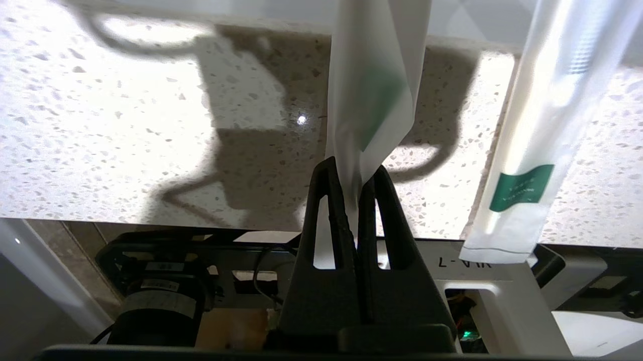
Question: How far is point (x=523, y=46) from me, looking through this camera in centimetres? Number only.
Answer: 13.2

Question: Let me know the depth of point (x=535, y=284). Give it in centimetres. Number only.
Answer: 33.6

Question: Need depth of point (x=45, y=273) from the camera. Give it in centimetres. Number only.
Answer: 63.9

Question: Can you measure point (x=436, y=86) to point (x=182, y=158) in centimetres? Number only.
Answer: 12.5

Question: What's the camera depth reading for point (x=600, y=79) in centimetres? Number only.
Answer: 12.5

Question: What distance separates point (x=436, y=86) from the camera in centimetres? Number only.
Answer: 13.8

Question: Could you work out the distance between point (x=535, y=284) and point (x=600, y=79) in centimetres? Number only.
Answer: 28.0

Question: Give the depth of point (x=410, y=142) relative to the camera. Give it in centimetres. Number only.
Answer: 15.9

